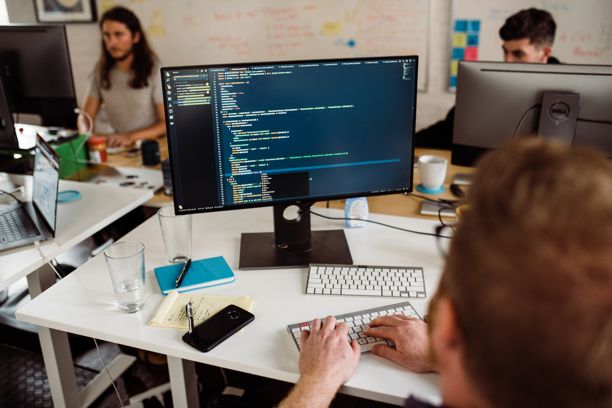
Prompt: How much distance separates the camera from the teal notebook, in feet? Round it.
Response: 4 ft

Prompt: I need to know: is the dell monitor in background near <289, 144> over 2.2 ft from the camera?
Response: yes

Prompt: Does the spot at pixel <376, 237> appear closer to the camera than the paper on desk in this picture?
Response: no

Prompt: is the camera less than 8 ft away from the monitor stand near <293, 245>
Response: yes

